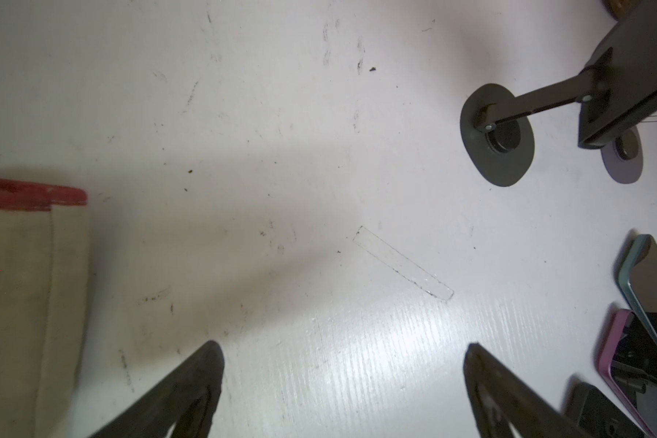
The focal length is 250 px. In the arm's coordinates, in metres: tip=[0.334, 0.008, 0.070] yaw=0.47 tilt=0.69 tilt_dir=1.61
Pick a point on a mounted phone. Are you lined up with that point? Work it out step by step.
Mounted phone: at (599, 417)
Spot straight below the gripper: (312, 319)
Error right in the image ≈ 0.257 m
Error up in the image ≈ -0.097 m
Image right, in the arm's axes = (cos(yaw), sin(yaw)) = (cos(0.47), sin(0.47)) = (0.892, 0.453)
Image up, in the arm's axes = (-sin(yaw), cos(yaw)) = (-0.453, 0.892)
Move = error right × image right + error up × image up = 0.257 × (0.892, 0.453) + (-0.097) × (-0.453, 0.892) = (0.273, 0.030) m
Goal = tip + move = (0.334, 0.008) + (0.273, 0.030) = (0.607, 0.038) m
Length of the move = √(0.273² + 0.030²) = 0.275 m
Lined up (within 0.02 m)? 0.275 ≥ 0.02, so no
